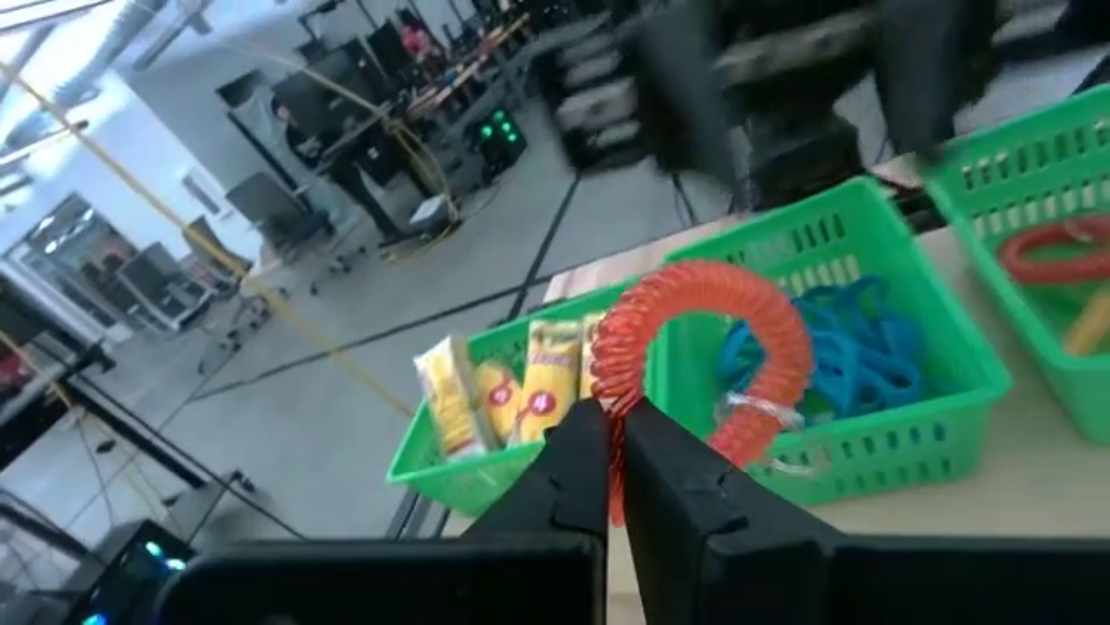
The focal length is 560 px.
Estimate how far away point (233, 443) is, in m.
3.36
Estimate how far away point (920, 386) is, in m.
0.22
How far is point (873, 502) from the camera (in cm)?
21.2
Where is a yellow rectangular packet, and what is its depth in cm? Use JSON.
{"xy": [444, 367], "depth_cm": 31.8}
